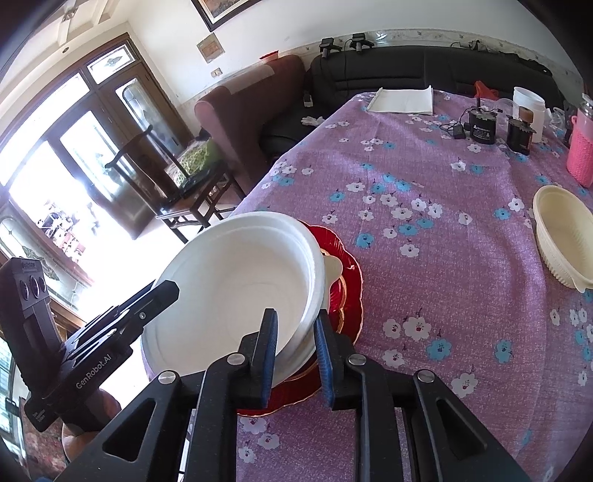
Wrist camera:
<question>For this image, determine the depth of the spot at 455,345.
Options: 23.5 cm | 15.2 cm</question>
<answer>15.2 cm</answer>
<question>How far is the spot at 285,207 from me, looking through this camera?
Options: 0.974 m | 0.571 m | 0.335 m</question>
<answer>0.335 m</answer>
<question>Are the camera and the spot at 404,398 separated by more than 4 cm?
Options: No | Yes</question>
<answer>Yes</answer>
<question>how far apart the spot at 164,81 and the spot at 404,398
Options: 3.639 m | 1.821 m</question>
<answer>3.639 m</answer>
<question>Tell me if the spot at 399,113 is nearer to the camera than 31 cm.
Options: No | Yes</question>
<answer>No</answer>
